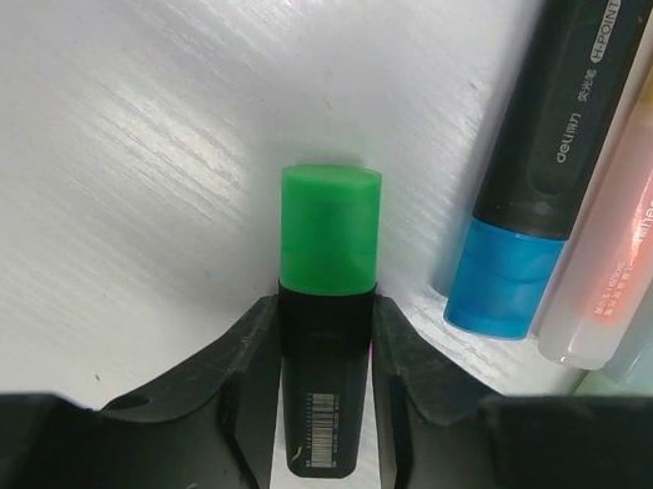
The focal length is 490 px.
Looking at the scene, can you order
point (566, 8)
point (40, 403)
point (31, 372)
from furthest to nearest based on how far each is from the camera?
point (31, 372) > point (566, 8) > point (40, 403)

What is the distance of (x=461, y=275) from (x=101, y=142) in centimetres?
10.3

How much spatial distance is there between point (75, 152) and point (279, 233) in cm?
5.7

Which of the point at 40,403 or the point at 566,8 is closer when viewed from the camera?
the point at 40,403

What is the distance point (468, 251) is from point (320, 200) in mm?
45

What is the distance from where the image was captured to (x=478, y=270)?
131 mm

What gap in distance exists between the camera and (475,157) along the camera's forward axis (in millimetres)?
131

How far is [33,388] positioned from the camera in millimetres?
159

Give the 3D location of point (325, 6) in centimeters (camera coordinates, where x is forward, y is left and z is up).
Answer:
(11.8, 0.0, 5.7)

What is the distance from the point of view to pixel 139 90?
125 mm

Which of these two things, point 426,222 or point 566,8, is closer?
point 566,8

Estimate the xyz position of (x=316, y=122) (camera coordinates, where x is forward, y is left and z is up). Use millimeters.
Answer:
(128, 2, 32)

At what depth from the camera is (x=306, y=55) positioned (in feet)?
0.400

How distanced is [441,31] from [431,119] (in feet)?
0.069

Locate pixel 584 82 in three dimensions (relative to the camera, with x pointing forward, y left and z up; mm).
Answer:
(112, -61, 38)

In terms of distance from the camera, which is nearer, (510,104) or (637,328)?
(510,104)

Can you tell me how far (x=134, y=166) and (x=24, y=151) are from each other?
1.12 inches

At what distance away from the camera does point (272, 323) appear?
12.3 centimetres

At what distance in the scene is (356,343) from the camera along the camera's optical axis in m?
0.138

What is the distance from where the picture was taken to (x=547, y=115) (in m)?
0.116

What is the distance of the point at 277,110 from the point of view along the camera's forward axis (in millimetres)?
127

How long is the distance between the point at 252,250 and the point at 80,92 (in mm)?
59

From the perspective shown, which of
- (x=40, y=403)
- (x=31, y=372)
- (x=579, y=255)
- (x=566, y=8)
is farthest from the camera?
(x=31, y=372)
